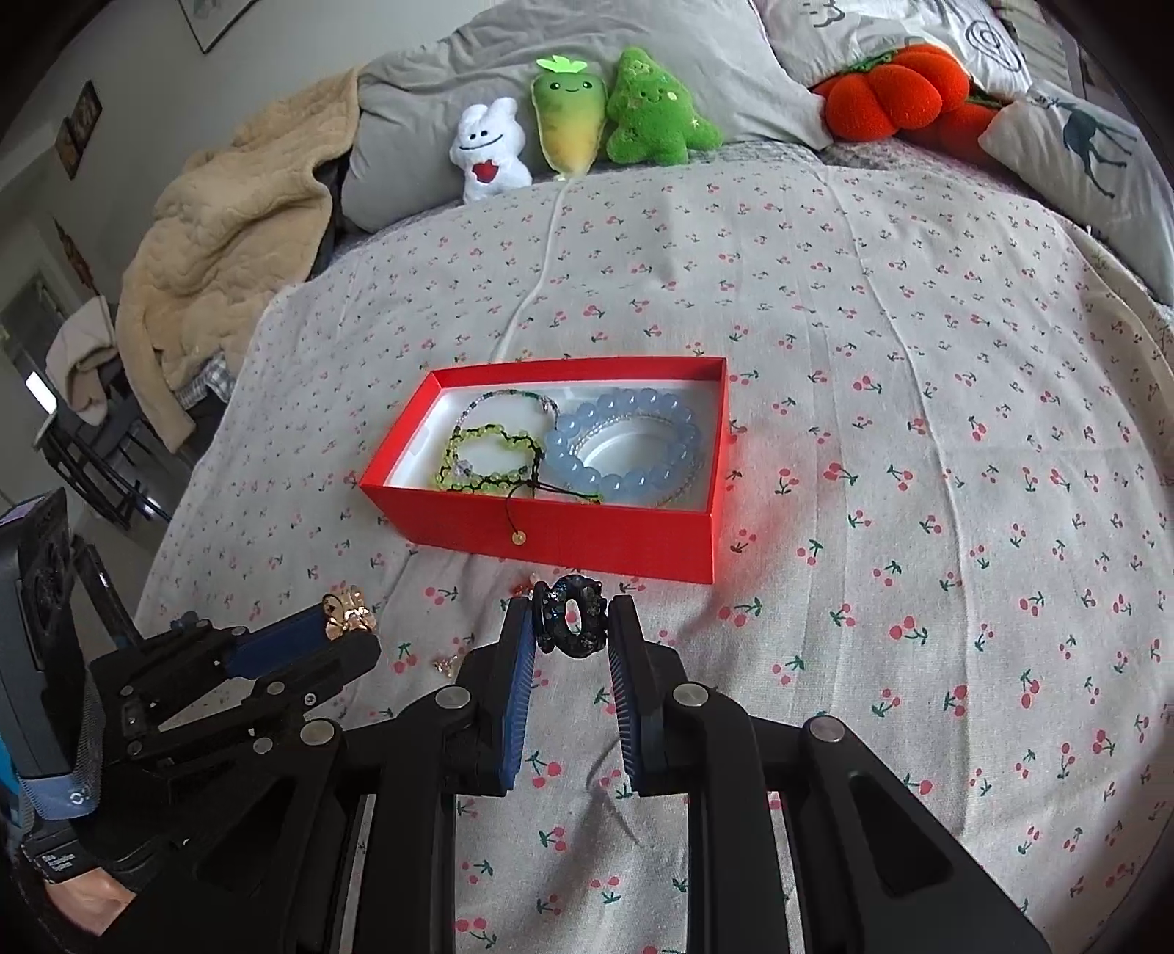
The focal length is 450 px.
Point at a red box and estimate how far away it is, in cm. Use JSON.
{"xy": [629, 541], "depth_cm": 18.6}
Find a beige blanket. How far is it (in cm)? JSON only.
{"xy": [238, 227], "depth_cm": 64.4}
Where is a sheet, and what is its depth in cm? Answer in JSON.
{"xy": [947, 555], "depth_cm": 15.7}
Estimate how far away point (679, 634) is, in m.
0.190
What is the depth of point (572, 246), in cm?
40.3
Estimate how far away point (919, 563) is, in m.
0.162
